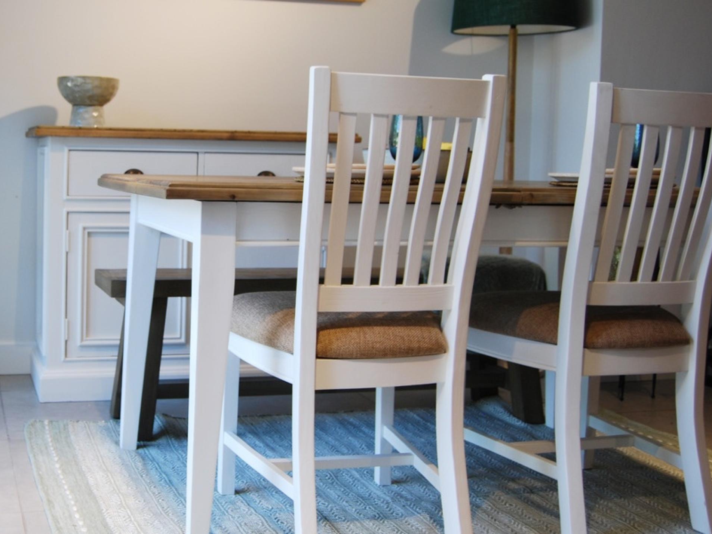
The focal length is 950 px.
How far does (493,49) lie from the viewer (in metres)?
3.75

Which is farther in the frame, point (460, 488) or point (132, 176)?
point (132, 176)

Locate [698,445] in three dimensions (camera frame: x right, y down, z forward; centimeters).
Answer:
(70, 36, 194)

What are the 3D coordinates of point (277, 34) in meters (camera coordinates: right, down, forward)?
(-0.29, -0.85, 3.50)

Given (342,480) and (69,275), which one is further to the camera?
(69,275)

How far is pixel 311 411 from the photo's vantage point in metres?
1.66

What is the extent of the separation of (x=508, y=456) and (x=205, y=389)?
66cm

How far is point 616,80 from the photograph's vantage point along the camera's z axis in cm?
336

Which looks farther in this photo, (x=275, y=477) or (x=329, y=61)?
(x=329, y=61)

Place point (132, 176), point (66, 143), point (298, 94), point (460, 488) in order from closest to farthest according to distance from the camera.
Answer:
point (460, 488) → point (132, 176) → point (66, 143) → point (298, 94)

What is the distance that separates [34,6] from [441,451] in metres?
2.27

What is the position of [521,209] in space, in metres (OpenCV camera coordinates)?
(0.34, -0.12, 1.94)

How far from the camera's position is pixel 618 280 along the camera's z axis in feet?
6.12

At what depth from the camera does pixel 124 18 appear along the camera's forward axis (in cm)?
332

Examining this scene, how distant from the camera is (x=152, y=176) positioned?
2.32m

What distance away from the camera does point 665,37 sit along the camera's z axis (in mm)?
3391

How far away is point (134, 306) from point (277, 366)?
2.32 feet

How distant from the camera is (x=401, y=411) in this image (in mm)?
2960

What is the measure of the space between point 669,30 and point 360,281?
7.33 feet

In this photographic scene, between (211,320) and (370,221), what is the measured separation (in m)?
0.36

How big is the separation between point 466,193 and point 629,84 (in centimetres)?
187

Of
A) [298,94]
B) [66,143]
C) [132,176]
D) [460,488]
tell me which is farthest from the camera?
[298,94]

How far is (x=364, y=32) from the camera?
3584mm
